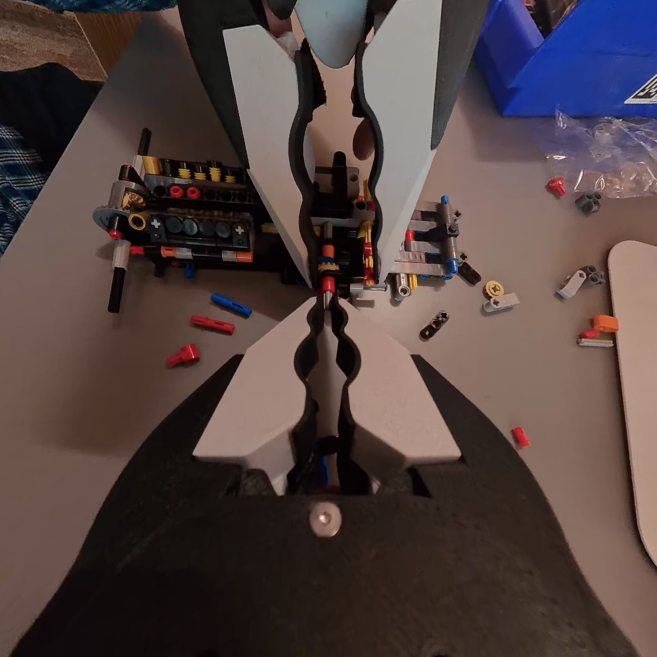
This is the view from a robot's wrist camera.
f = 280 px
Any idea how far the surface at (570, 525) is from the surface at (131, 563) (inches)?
8.2 in
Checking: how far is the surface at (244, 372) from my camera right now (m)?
0.087 m
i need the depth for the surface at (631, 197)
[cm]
23.8 cm
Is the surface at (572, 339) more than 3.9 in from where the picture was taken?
yes
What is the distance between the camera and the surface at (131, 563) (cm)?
4.4 cm
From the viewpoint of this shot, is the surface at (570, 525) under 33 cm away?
yes
